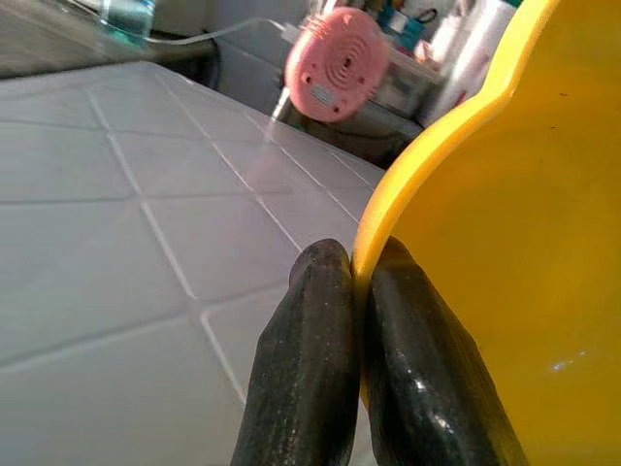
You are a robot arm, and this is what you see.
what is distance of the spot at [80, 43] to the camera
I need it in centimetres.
50.7 centimetres.
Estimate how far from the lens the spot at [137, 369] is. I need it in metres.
Looks like 0.168 metres.
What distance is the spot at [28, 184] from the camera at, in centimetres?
23.9 centimetres.
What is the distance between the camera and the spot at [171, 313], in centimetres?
20.3 centimetres or so.
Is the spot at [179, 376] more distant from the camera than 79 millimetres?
yes
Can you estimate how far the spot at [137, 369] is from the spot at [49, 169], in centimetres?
approx 16.8 centimetres
